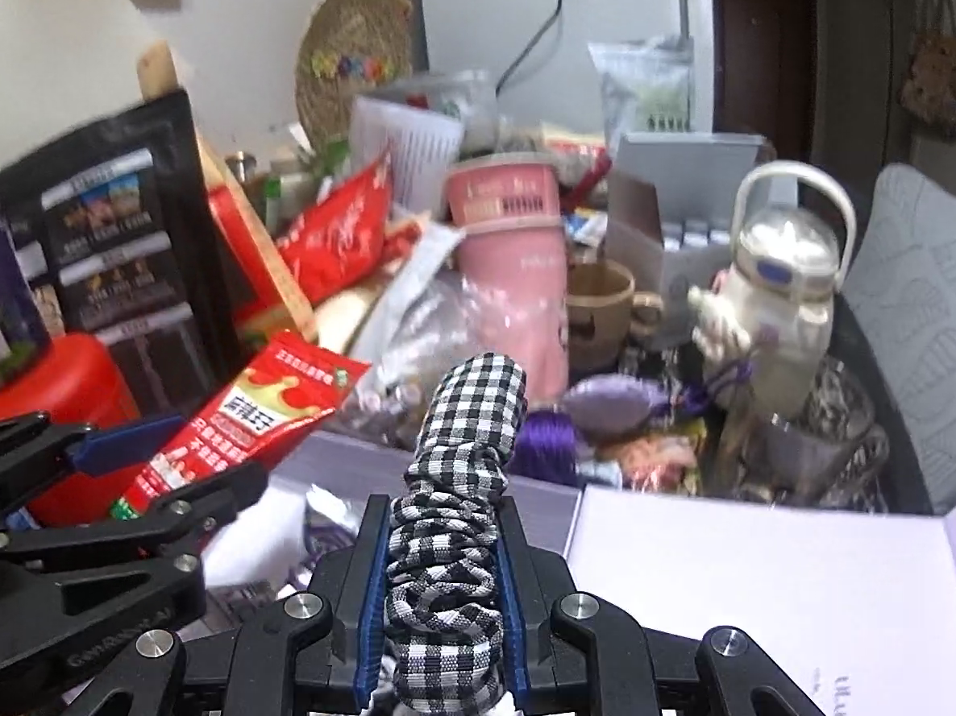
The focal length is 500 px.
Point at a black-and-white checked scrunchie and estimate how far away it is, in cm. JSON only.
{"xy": [444, 631], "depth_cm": 8.4}
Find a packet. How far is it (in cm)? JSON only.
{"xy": [292, 383], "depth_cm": 21.0}
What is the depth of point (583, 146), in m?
0.55
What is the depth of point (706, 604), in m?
0.17
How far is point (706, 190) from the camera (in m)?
0.42
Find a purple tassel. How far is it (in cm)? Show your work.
Location: (547, 438)
Opposite edges: (542, 480), (557, 410)
Apparent span = √((557 − 542)² + (480 − 410)²) = 72 px
True span ≈ 3.9 cm
Depth = focal length × true span ÷ apparent span = 500 × 3.9 ÷ 72 = 27.1 cm
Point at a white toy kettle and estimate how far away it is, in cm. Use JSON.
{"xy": [766, 311], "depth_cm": 28.1}
